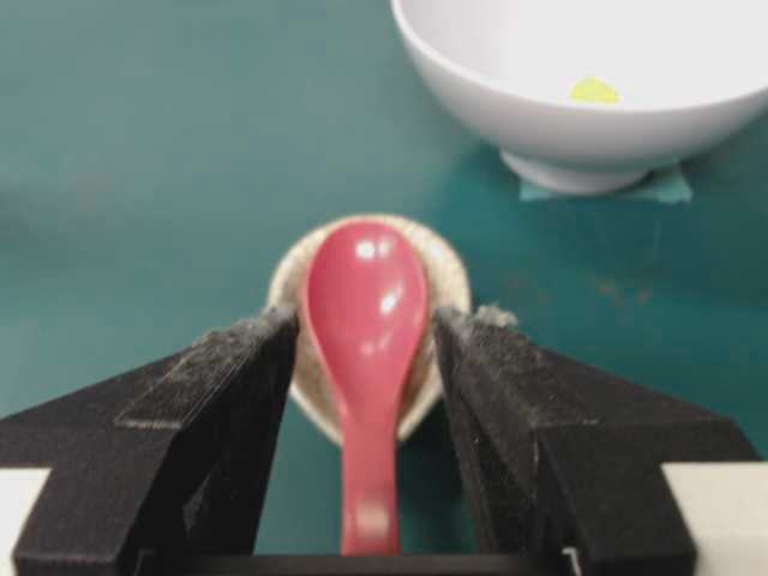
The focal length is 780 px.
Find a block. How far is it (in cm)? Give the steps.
Position in the image: (594, 90)
Edge pixels: (571, 90), (615, 90)
Size in the image = 615 − 571 = 44 px
True size ≈ 1.8 cm
Depth = focal length × true size ÷ size in the image = 780 × 1.8 ÷ 44 = 31.9 cm
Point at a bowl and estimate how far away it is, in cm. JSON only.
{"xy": [576, 133], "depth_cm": 24.2}
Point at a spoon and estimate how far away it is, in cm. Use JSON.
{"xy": [366, 301], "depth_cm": 24.9}
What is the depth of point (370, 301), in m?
0.249
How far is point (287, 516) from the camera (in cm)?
22.1
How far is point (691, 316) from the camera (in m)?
0.265
